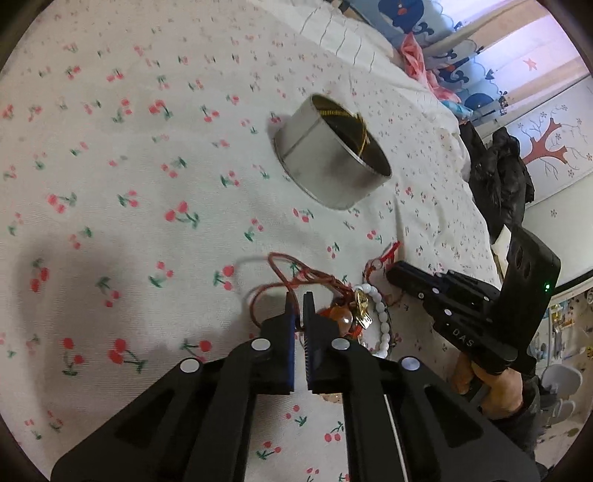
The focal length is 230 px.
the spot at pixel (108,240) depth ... 86 millimetres.
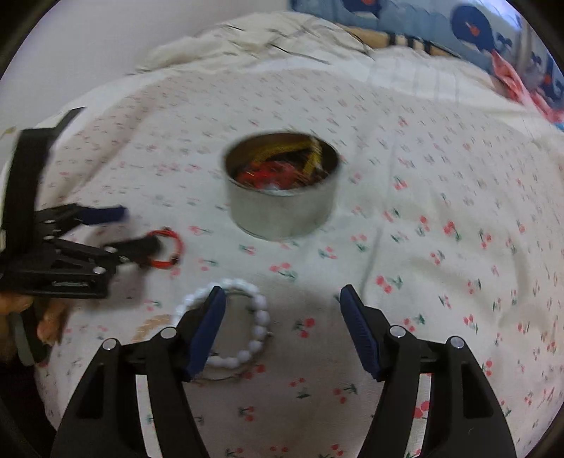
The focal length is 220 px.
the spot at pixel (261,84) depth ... 387 millimetres.
